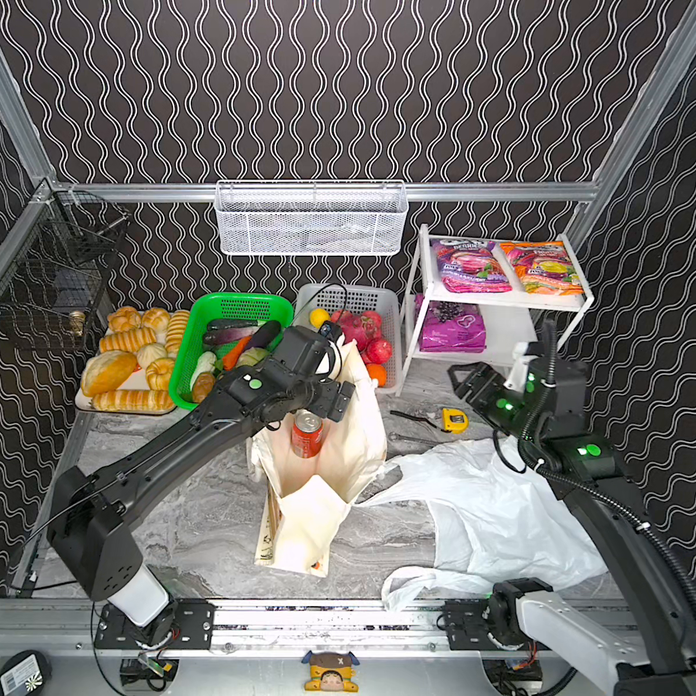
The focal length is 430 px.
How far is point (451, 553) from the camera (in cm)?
83.9
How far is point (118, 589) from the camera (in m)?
0.477
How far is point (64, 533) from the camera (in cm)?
45.1
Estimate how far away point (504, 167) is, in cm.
93.1
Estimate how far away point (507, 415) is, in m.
0.625
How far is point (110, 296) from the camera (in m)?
1.201
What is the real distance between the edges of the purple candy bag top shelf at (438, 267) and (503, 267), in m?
0.121
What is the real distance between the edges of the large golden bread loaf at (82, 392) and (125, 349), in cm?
14.7
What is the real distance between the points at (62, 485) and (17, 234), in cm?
61.3
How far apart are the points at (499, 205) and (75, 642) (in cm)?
122.7
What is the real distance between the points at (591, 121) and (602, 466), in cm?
73.3
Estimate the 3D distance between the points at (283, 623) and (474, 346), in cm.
64.9
